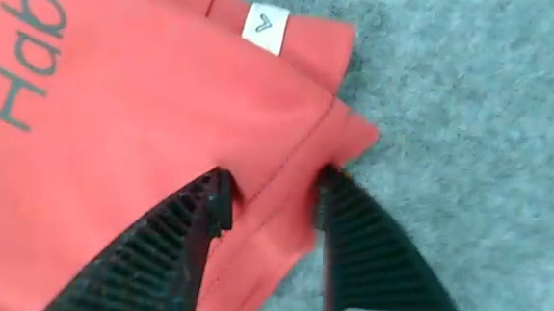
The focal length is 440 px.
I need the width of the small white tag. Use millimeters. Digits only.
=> 12
